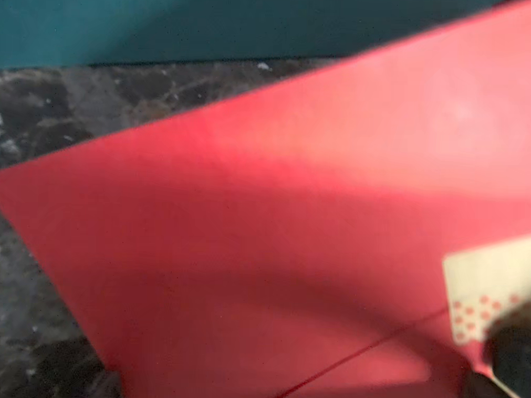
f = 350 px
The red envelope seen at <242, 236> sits 1.6 in from the gripper's fingertips.
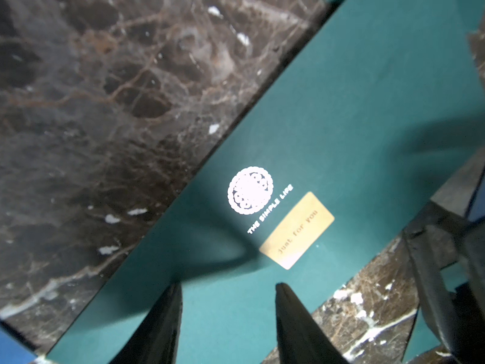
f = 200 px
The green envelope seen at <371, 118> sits 4.0 in from the gripper's fingertips.
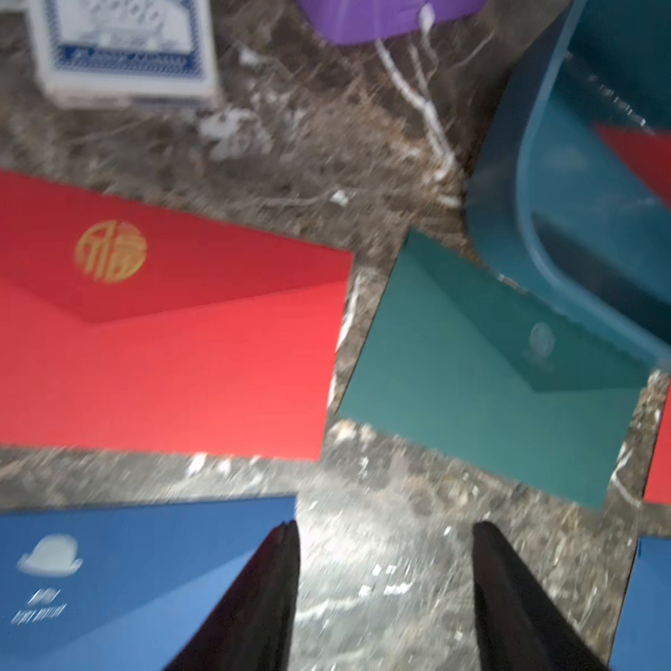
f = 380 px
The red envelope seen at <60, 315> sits 6.7 in from the gripper's fingertips.
